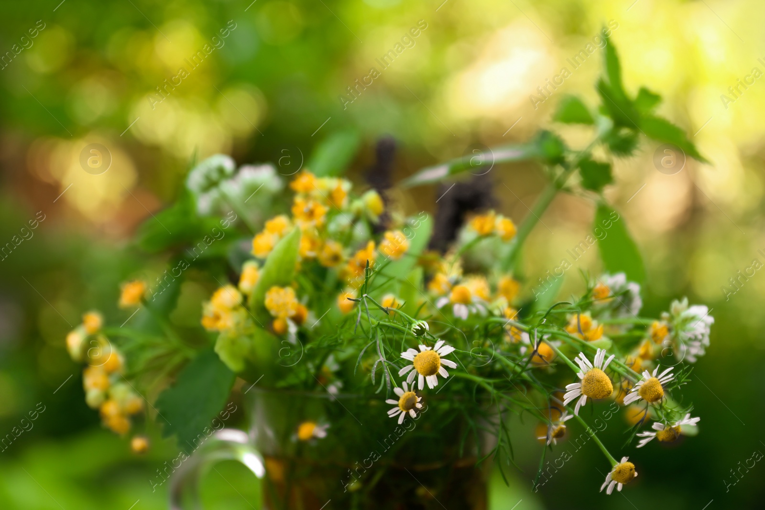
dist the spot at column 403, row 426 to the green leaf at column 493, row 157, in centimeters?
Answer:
~11.8 centimeters
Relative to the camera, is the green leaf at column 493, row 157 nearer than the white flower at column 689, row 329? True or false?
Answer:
false
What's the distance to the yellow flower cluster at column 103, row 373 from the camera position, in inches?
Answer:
The yellow flower cluster at column 103, row 373 sits about 12.1 inches away.
